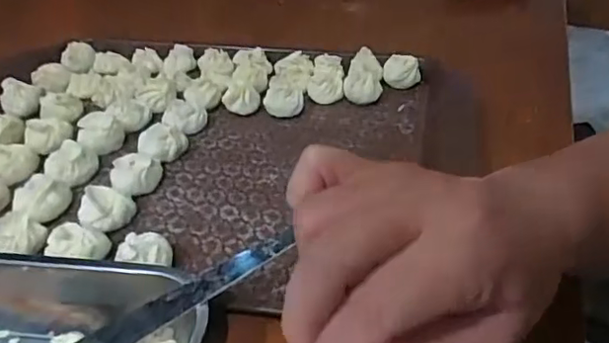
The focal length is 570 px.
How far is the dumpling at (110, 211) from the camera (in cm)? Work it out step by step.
Edge pixels: (80, 199), (132, 219)
Physical size ≈ 3.6 cm
Size in the image = √((132 − 80)² + (219 − 199)²) = 56 px
Depth = focal length × physical size ÷ size in the image = 570 × 3.6 ÷ 56 = 36.6 cm
